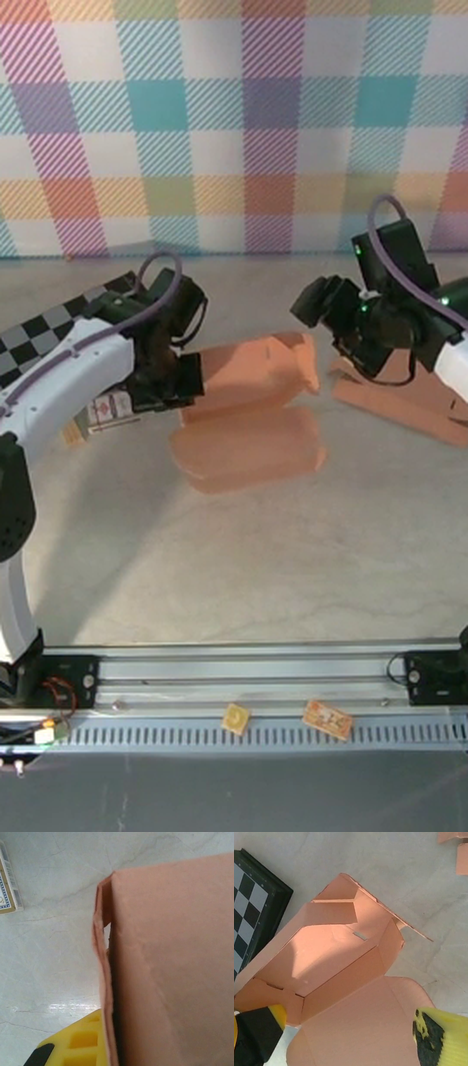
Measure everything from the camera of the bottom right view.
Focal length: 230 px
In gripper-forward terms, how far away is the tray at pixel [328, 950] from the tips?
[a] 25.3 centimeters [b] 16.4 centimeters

b

